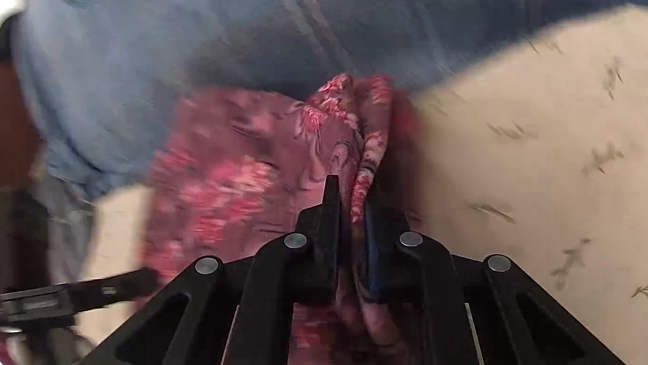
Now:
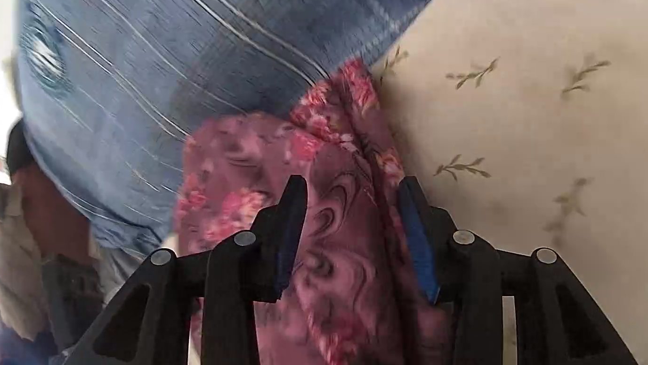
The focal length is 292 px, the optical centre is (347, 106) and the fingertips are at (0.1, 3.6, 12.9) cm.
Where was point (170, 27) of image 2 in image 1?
out of view
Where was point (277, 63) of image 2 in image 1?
[318, 59]
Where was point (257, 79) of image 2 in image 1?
[291, 66]
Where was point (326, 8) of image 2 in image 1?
[391, 27]
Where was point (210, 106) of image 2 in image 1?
[230, 75]
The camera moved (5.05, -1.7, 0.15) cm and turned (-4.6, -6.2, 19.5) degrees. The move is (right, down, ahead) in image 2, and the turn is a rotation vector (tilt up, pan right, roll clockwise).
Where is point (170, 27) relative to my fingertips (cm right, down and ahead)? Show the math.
In image 1: out of view, so can't triangulate
Estimated depth ≈ 22.2 cm
Right of the camera ≈ -16.1 cm
Down from the camera ≈ -7.2 cm
Offset = (right, down, depth) - fingertips = (-16.1, -7.2, 22.2) - (0.1, 3.6, 12.9) = (-16.2, -10.8, 9.3) cm
Between the fingers? no
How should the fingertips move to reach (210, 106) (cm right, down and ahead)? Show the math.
In image 1: (230, 75)
Lens distortion: too large to triangulate
Estimated depth ≈ 27.3 cm
Right of the camera ≈ -13.9 cm
Down from the camera ≈ 0.0 cm
Offset = (right, down, depth) - fingertips = (-13.9, 0.0, 27.3) - (0.1, 3.6, 12.9) = (-14.0, -3.6, 14.4) cm
Between the fingers? no
